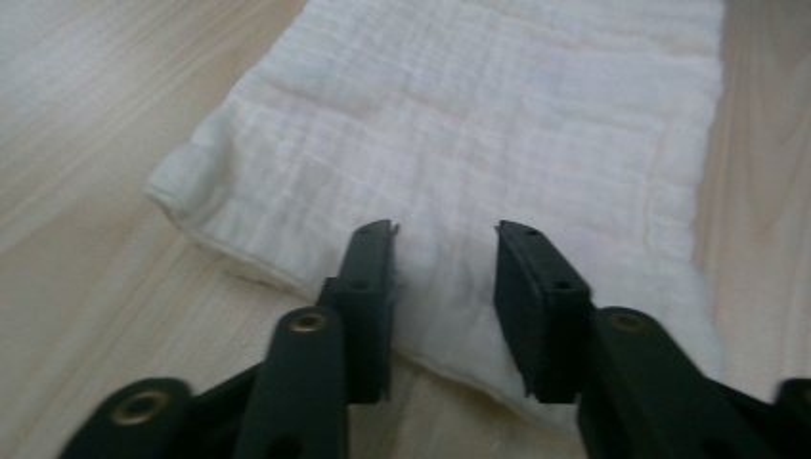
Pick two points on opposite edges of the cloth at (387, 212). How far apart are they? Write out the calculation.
Actual span ≈ 14.8 cm
Edges: (167, 212), (695, 212)
Span in the image = 695 − 167 = 528 px
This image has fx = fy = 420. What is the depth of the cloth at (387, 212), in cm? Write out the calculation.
Depth = focal length × actual span ÷ span in the image = 420 × 14.8 ÷ 528 = 11.8 cm
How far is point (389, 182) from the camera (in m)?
0.108
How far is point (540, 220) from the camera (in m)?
0.107
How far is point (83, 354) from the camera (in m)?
0.103
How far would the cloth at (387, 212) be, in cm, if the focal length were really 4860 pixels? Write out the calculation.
Depth = focal length × actual span ÷ span in the image = 4860 × 14.8 ÷ 528 = 136.2 cm
